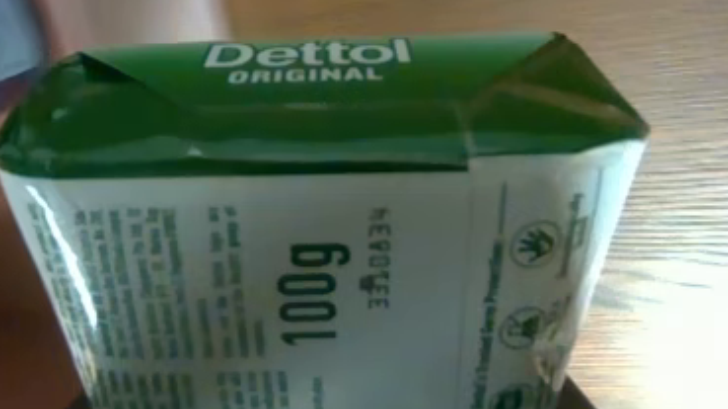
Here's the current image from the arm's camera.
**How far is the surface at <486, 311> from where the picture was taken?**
6.0 cm.

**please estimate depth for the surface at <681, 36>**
21.3 cm.

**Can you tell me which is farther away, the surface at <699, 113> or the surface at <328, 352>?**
The surface at <699, 113>.

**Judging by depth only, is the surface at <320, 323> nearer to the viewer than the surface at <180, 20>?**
Yep.

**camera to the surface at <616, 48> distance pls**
21.6 cm.

